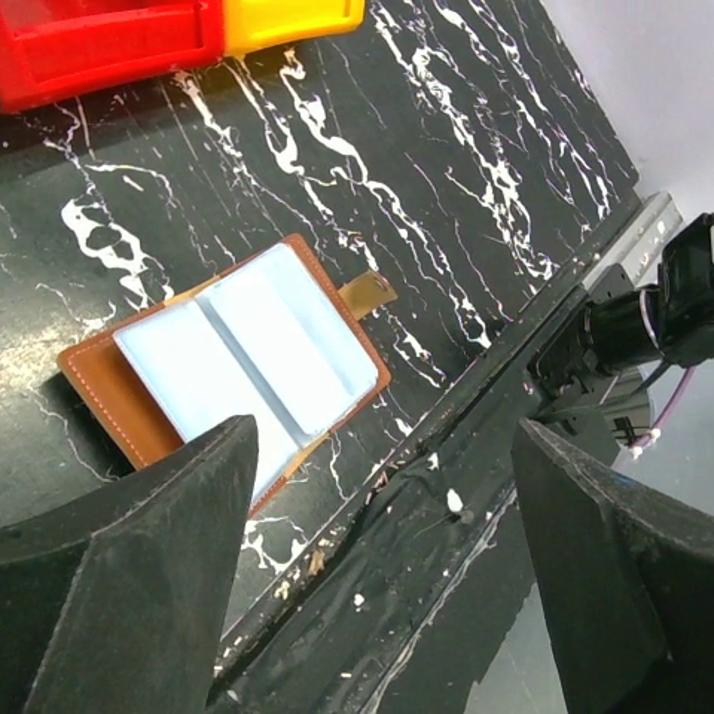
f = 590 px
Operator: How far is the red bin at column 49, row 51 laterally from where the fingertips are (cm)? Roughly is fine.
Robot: 14 cm left
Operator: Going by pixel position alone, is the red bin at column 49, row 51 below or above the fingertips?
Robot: above
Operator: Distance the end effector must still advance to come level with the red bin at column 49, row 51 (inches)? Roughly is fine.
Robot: approximately 6 in
